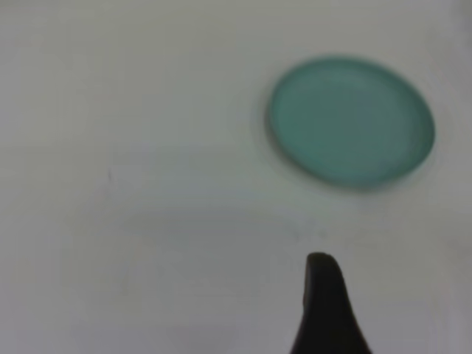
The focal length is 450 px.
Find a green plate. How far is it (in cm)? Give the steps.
Location: (352, 121)
Edges: (276, 85), (424, 159)
Span in pixels = √((424 - 276)² + (159 - 85)²) = 165 px
Real span ≈ 19.4 cm
Distance = focal length · real span / span in pixels = 450 · 19.4 / 165 = 52.9 cm
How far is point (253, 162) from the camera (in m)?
0.511
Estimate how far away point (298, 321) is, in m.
0.429
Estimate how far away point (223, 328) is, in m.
0.419
